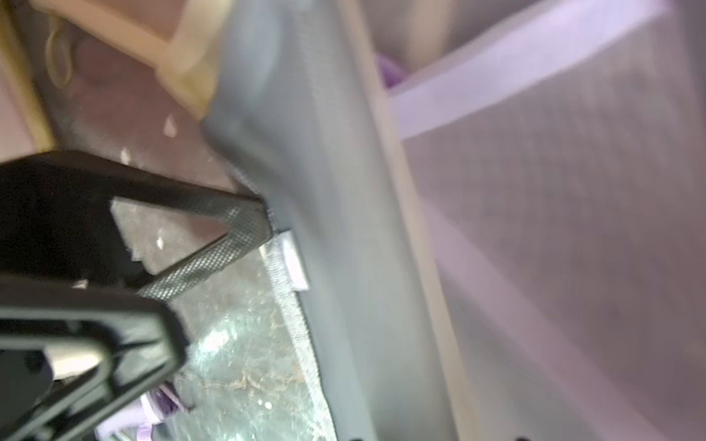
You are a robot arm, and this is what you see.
1. What depth would a depth sensor at the camera report for pixel [260, 297]?
A) 19.8cm
B) 11.8cm
A
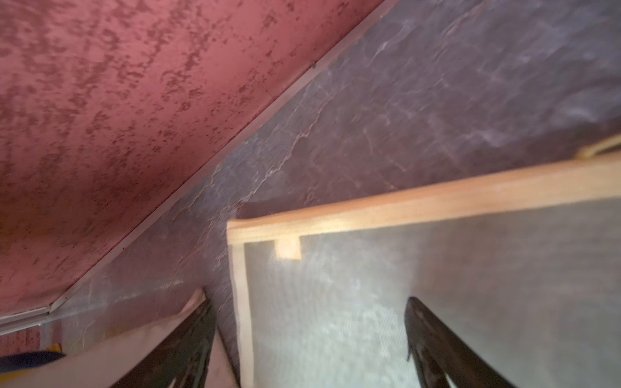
2. What depth would a depth sensor at the camera report for pixel [520, 161]?
A) 14.9cm
B) 5.2cm
C) 8.8cm
C
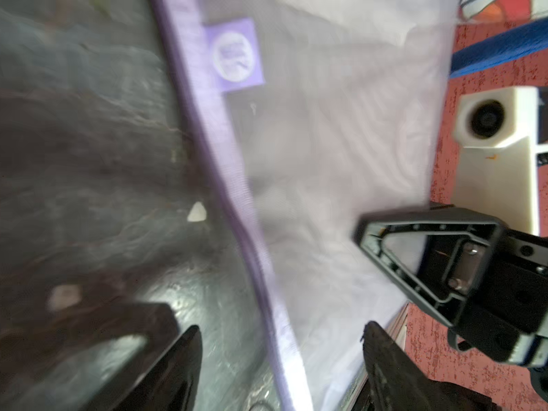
3. What depth would a depth sensor at the camera report for pixel [84, 285]?
A) 7.5cm
B) 15.0cm
A
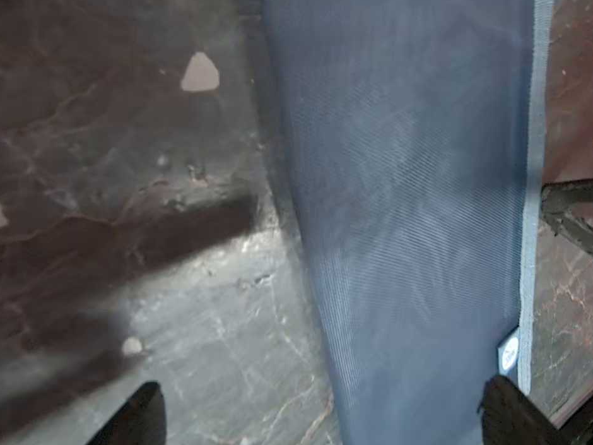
4. What depth would a depth sensor at the camera report for pixel [235, 377]?
A) 13.2cm
B) 8.4cm
C) 32.7cm
D) 20.8cm
A
